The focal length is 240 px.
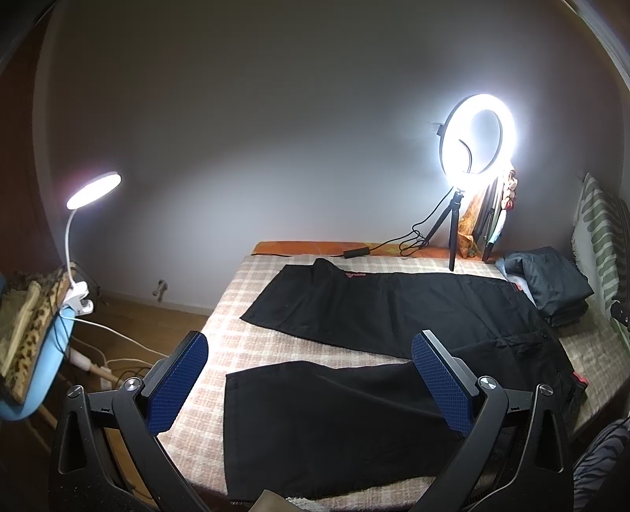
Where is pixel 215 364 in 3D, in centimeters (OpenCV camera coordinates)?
(-14.6, 15.3, 32.7)

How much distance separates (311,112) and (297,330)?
1.612 feet

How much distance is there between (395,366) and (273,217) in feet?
1.639

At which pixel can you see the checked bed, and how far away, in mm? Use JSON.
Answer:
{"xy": [236, 342], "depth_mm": 369}

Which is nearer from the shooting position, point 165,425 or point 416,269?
point 165,425

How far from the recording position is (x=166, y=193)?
2.085 feet

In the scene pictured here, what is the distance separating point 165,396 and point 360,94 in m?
0.634

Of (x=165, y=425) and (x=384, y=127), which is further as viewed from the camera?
(x=384, y=127)

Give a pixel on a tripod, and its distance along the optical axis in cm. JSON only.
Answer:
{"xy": [454, 226], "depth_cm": 54.1}

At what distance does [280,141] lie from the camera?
1.803 feet

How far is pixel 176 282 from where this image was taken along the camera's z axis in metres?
0.823

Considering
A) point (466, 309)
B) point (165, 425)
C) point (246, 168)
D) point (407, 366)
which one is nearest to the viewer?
point (165, 425)

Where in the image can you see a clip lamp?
(92, 190)

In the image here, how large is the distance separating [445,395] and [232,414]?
27.9 cm

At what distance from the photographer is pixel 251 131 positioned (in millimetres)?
538

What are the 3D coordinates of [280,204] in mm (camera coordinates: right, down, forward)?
(-81, -163, 641)

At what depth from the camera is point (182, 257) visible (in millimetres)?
759

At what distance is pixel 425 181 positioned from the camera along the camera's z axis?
1.850ft

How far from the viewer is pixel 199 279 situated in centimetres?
80.5

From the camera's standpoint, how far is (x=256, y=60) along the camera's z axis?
16.84 inches
